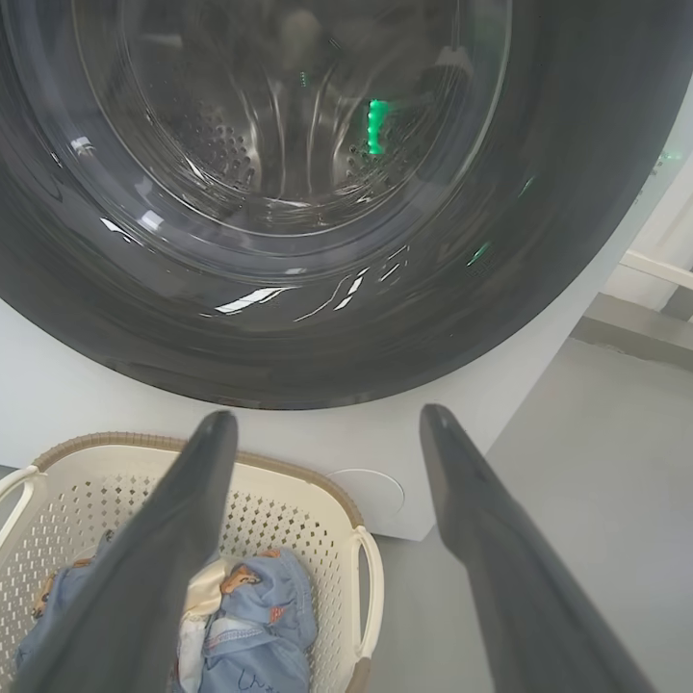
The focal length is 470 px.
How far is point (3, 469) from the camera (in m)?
0.516
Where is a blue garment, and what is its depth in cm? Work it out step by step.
Position in the image: (262, 627)
Edge pixels: (213, 620), (315, 620)
Apparent size = 315 - 213 = 102 px
Physical size: about 9.6 cm
Distance from the camera = focal length * physical size / apparent size = 470 * 9.6 / 102 = 44.2 cm
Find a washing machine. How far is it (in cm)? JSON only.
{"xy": [275, 210], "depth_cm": 38.4}
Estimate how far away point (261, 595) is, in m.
0.428
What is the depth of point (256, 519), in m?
0.495
